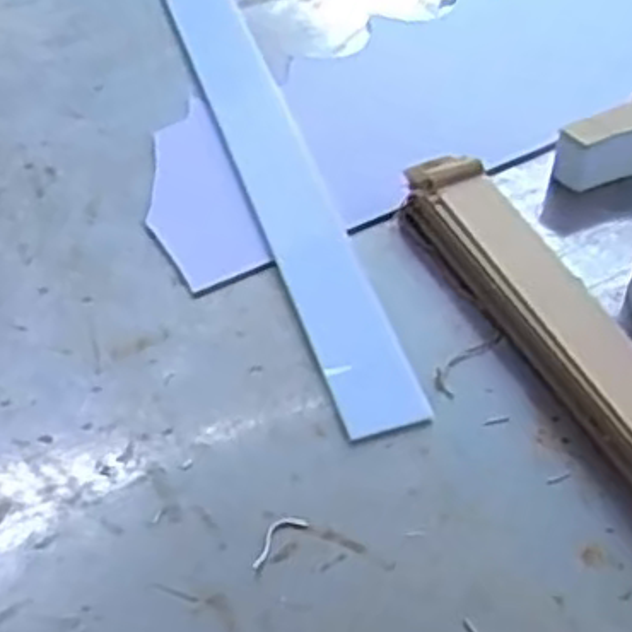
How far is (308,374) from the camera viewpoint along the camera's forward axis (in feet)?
2.001

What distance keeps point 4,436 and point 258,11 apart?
1.423 feet

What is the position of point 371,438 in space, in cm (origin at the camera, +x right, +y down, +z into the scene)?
(3.1, 6.8, 58.2)

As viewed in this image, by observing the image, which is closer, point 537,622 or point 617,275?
point 537,622

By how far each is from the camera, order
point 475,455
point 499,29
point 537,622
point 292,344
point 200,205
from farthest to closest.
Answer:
point 499,29
point 200,205
point 292,344
point 475,455
point 537,622

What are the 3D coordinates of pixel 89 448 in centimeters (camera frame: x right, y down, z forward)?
(-12.3, 7.2, 57.9)

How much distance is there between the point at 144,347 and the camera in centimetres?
62.3

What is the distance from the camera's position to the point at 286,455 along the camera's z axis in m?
0.577

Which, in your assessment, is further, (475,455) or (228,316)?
(228,316)

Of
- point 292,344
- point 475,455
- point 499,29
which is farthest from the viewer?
point 499,29

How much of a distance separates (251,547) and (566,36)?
54.4cm

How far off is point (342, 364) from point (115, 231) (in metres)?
0.179

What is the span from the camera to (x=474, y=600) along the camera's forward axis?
0.516 m

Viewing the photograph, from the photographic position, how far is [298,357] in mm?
620

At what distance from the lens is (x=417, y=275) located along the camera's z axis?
0.663m

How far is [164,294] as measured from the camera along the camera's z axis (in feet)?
2.135

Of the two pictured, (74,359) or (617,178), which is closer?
(74,359)

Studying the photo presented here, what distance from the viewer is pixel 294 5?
85.9 centimetres

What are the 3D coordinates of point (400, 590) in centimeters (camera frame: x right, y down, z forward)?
(4.2, 13.8, 52.3)

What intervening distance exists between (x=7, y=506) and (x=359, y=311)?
0.236 meters

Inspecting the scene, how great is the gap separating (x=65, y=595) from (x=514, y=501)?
0.235 metres

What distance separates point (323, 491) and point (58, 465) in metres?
0.143

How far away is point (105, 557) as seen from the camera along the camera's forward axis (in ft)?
1.760
